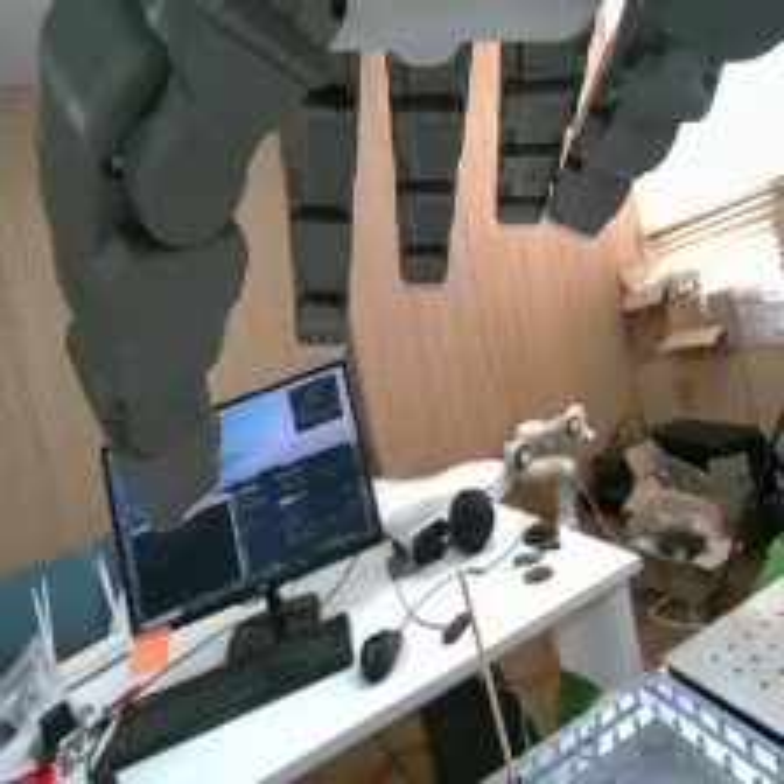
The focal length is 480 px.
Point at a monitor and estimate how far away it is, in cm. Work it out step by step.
Location: (292, 495)
Edge pixels: (122, 545), (361, 455)
Size in pixels = sqrt((361 - 122)^2 + (545 - 455)^2) = 255 px
Actual size ≈ 52.6 cm
Distance from the camera = focal length * actual size / size in pixels = 480 * 52.6 / 255 = 99.0 cm
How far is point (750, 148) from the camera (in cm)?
275.9
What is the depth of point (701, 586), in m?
1.983
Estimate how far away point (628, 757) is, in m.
0.433
